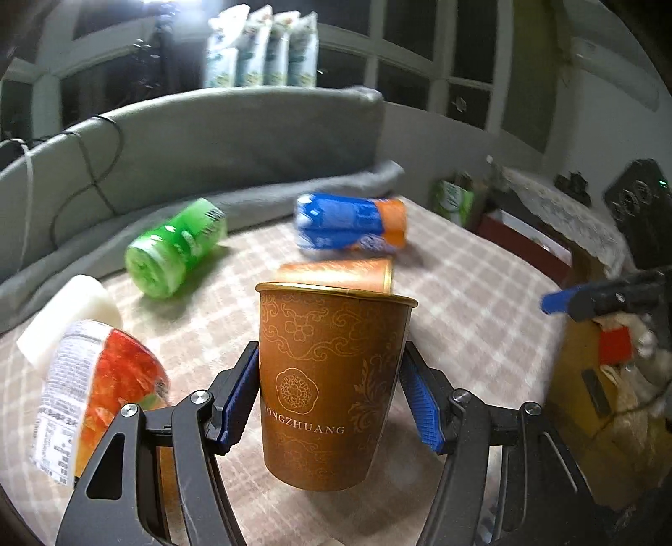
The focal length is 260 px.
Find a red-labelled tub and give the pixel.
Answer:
(96, 390)

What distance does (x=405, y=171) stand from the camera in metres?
0.574

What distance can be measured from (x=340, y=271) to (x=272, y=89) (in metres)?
0.317

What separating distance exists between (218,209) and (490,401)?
340 millimetres

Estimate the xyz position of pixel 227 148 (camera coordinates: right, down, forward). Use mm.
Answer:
(-147, -187, 312)

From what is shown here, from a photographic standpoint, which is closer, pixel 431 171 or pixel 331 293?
pixel 331 293

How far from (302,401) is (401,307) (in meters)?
0.048

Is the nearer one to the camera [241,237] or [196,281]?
[196,281]

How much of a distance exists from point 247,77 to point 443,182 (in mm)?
588

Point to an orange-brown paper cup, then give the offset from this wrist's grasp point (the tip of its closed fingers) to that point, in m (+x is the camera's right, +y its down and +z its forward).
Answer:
[332,386], offset (0.001, 0.000, -0.050)

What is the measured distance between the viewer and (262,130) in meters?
0.327

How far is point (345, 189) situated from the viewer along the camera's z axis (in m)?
0.398

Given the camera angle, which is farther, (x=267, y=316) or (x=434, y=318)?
(x=434, y=318)

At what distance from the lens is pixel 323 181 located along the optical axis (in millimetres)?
388

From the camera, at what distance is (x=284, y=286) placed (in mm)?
84

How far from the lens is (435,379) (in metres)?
0.086

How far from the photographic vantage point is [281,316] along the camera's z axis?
3.35 inches

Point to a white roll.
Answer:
(67, 315)

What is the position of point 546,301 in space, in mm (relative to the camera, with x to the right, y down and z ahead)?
(187, 19, 166)

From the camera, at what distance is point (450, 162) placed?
667 mm
